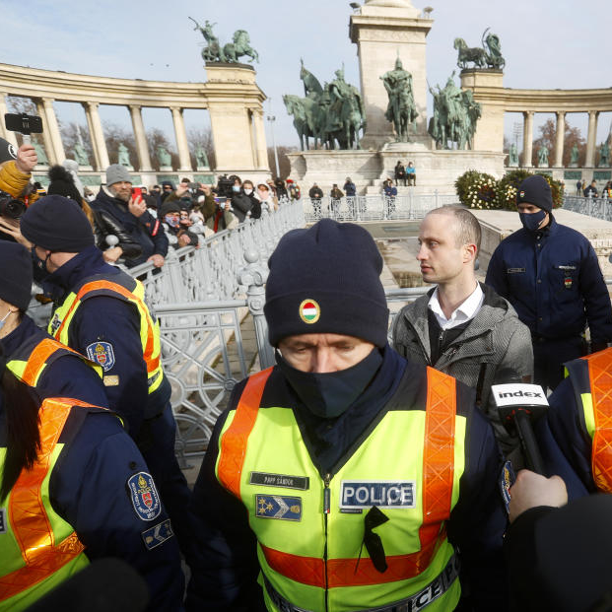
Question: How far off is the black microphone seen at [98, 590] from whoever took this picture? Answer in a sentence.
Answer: The black microphone seen at [98, 590] lies at roughly 52.1 cm from the camera.

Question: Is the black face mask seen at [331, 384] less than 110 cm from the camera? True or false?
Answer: True.

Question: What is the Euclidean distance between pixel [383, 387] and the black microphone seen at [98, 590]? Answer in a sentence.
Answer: The Euclidean distance from pixel [383, 387] to the black microphone seen at [98, 590] measures 47.6 cm.

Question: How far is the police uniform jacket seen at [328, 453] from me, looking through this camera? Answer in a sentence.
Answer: The police uniform jacket seen at [328, 453] is at a depth of 83.4 cm.

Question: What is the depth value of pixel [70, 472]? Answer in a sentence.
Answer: The depth of pixel [70, 472] is 84.7 cm.

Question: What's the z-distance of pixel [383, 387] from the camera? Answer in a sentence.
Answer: The camera depth at pixel [383, 387] is 85.9 cm.

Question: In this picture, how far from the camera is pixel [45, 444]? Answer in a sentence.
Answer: Seen from the camera, pixel [45, 444] lies at a depth of 85.4 cm.

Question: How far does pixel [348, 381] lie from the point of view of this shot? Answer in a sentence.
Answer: Pixel [348, 381] has a depth from the camera of 83.5 cm.

